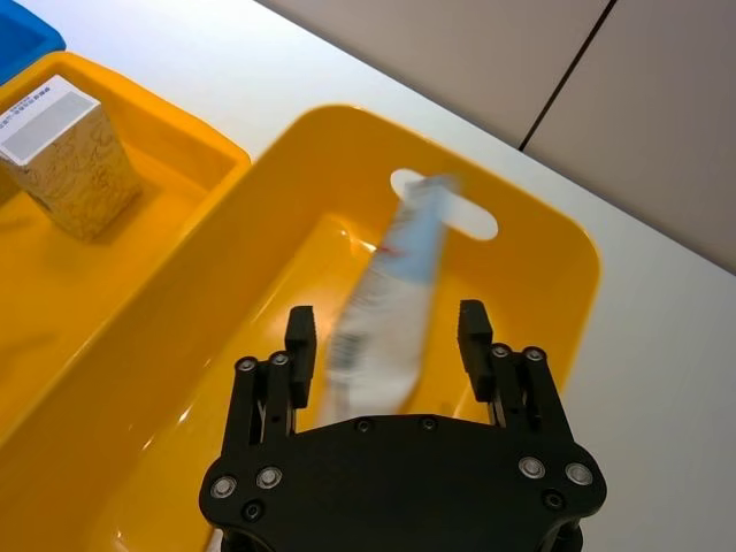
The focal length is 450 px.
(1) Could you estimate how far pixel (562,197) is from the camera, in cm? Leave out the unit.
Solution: 40.4
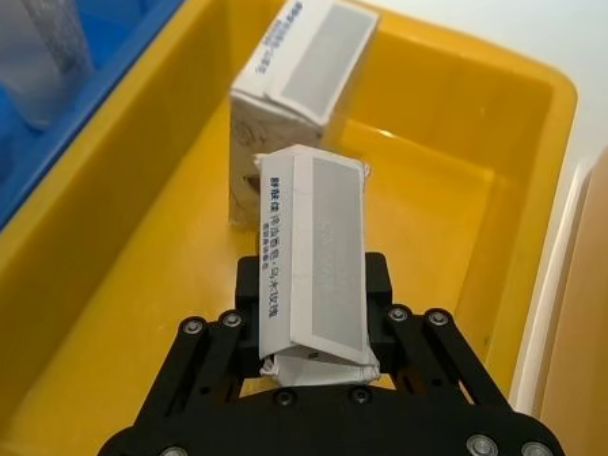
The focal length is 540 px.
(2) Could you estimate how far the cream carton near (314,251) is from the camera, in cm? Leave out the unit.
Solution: 15.0
